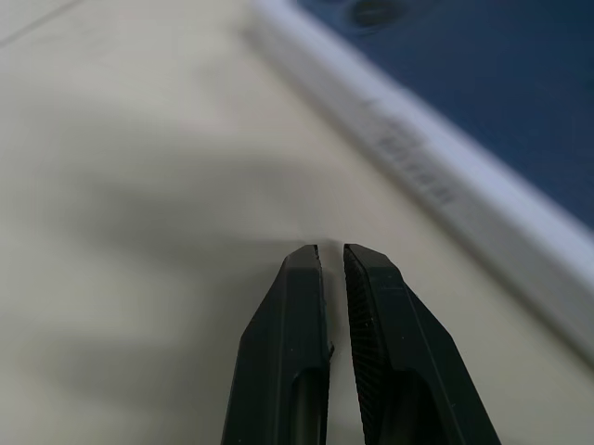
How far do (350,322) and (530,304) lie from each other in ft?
0.167

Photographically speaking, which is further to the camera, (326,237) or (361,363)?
(326,237)

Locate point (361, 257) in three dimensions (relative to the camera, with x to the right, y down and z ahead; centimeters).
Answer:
(1.5, 0.8, 8.4)

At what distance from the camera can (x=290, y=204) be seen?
113mm

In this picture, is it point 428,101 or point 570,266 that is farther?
point 428,101

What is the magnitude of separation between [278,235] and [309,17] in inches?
3.08

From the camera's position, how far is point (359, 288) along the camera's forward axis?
0.077 m

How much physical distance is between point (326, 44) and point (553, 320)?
101mm

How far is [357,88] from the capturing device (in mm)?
107

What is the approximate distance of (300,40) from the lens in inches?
4.63

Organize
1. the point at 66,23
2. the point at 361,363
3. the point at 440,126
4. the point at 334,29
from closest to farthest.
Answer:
the point at 361,363
the point at 440,126
the point at 334,29
the point at 66,23

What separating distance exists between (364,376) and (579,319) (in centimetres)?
6.0

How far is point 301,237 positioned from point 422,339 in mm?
51

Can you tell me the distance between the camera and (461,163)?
9.1 centimetres

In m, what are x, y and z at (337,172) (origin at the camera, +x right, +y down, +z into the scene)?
(0.013, -0.016, 0.116)

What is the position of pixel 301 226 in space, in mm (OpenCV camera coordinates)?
(1, 1, 109)

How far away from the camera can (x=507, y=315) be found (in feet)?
0.312

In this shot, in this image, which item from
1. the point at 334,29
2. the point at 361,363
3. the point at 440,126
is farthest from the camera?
the point at 334,29

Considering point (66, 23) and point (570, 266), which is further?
point (66, 23)

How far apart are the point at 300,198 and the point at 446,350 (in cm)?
6.4

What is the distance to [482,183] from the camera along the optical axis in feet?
0.290

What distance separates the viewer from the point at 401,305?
0.068 metres

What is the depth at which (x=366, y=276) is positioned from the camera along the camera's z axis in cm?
7.5
